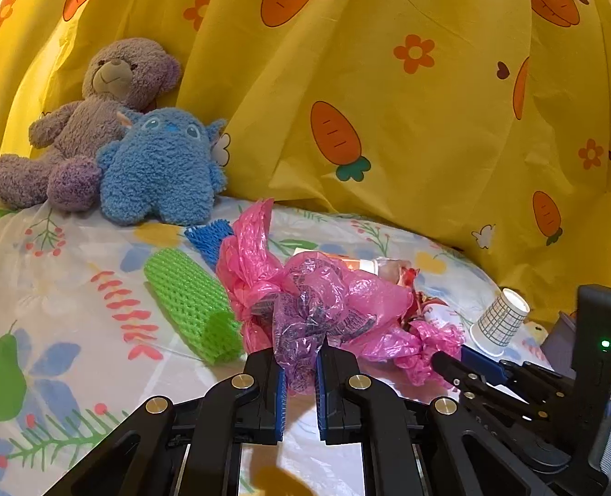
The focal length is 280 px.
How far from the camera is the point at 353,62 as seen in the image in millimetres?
404

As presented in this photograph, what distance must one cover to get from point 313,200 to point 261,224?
1.205 feet

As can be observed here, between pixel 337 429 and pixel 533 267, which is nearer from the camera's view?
pixel 337 429

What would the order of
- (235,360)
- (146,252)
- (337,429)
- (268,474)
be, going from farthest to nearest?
(146,252) → (235,360) → (268,474) → (337,429)

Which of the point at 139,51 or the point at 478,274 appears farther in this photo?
the point at 478,274

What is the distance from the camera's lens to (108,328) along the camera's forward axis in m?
0.182

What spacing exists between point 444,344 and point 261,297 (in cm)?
16.9

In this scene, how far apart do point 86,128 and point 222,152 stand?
258mm

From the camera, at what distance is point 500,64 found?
11.63 inches

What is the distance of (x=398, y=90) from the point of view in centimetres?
42.3

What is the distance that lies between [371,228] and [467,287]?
0.205m

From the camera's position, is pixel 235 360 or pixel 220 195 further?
pixel 220 195

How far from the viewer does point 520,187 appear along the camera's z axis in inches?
19.15

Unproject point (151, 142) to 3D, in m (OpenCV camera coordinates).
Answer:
(-0.206, -0.145, 0.316)

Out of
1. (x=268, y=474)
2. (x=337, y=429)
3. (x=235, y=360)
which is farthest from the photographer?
(x=235, y=360)

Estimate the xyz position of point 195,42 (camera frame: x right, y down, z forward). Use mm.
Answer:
(-178, -342, 338)

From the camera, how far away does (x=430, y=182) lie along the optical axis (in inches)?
18.08

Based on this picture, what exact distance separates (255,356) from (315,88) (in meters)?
0.443

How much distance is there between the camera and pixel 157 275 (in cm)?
22.3

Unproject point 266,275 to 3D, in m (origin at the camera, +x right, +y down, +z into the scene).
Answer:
(-0.017, 0.012, 0.120)

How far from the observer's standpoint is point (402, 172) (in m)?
0.479

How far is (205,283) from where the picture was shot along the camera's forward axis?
0.235 meters

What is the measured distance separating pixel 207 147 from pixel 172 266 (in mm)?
243
